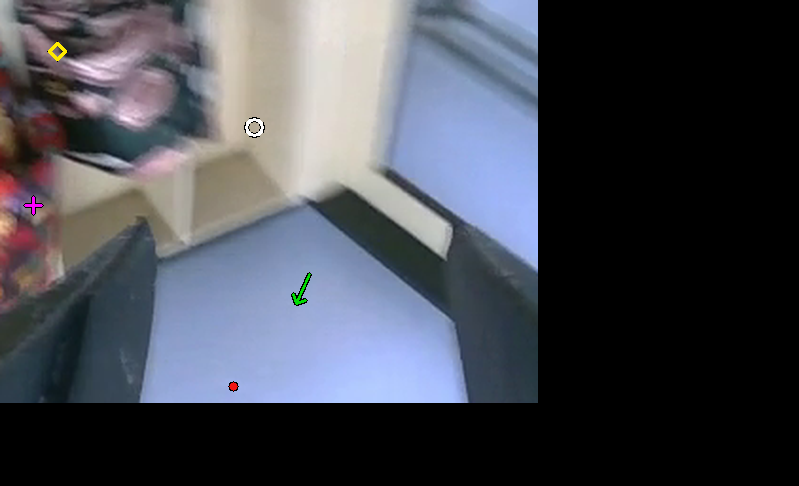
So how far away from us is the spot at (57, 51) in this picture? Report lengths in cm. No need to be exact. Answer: ~24 centimetres.
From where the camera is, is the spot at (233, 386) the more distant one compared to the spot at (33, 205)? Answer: Yes.
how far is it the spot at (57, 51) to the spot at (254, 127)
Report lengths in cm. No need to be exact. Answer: ~14 centimetres.
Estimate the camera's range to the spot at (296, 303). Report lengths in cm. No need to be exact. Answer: ~36 centimetres.
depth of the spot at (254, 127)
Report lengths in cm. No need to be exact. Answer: ~37 centimetres.
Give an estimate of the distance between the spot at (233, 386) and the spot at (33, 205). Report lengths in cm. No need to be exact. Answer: ~15 centimetres.
